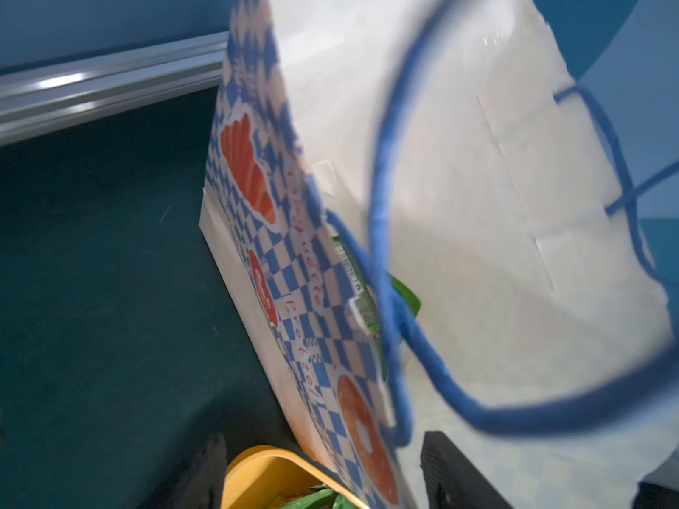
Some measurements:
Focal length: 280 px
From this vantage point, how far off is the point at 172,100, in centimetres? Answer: approx. 35.5 cm
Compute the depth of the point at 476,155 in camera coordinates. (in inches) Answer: approx. 9.6 in
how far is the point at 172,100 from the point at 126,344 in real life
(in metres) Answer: approx. 0.277 m
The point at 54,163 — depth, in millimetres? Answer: approx. 292 mm
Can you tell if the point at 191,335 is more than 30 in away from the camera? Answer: no
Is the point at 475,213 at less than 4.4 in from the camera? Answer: no
